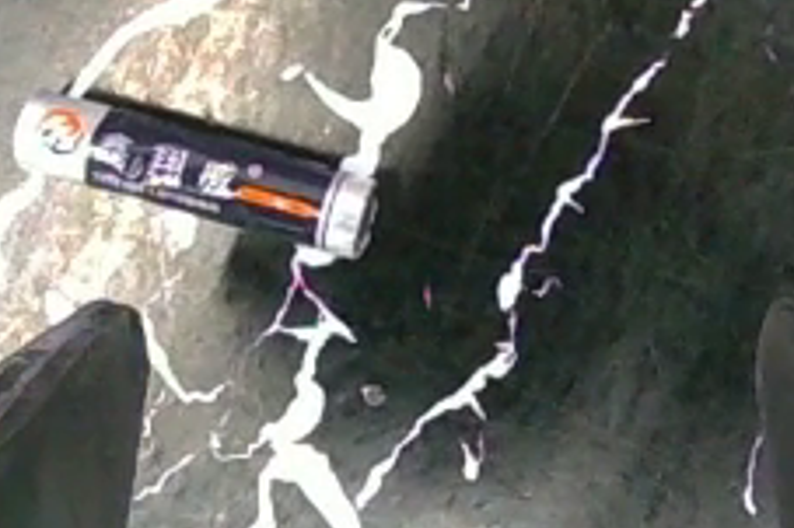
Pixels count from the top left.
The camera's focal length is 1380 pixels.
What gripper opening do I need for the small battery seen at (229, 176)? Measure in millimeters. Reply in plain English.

The width of the small battery seen at (229, 176) is 10 millimeters.

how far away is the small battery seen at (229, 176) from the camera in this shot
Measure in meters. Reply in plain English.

Seen from the camera, the small battery seen at (229, 176) lies at a depth of 0.158 meters.

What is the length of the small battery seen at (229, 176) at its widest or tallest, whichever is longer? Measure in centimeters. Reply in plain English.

The physical length of the small battery seen at (229, 176) comes to roughly 4.3 centimeters.

